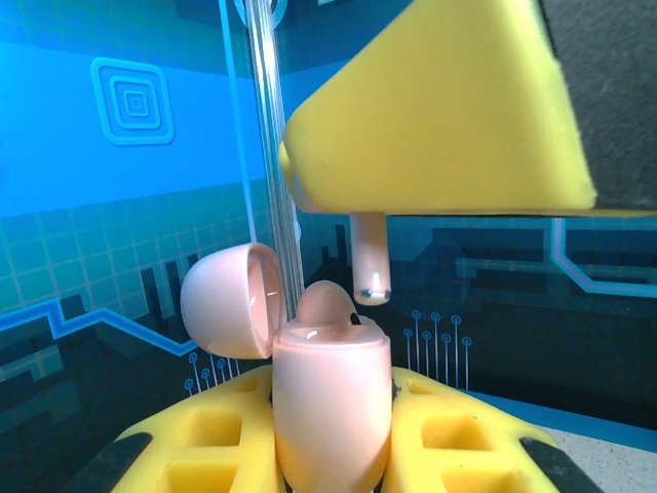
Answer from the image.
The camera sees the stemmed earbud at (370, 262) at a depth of 0.073 metres.
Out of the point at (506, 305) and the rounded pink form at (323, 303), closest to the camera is the rounded pink form at (323, 303).
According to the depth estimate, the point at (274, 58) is 0.764 metres from the camera.
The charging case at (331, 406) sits 0.061 metres from the camera.
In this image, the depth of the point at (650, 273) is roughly 0.546 metres.
